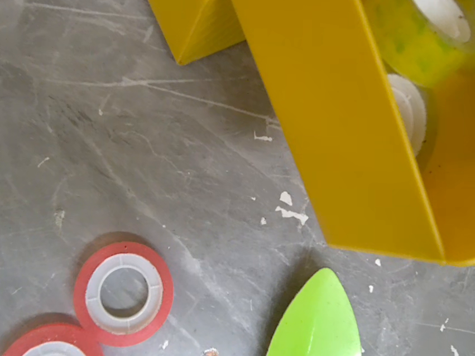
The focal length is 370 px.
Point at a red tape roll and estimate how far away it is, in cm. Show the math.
Location: (115, 330)
Edge pixels: (74, 294), (173, 294)
Size in the image = 173 - 74 = 99 px
Physical size ≈ 5.2 cm
Depth = focal length × physical size / size in the image = 370 × 5.2 / 99 = 19.4 cm
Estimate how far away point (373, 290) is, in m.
0.261
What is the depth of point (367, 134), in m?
0.116
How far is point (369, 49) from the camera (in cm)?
10.4
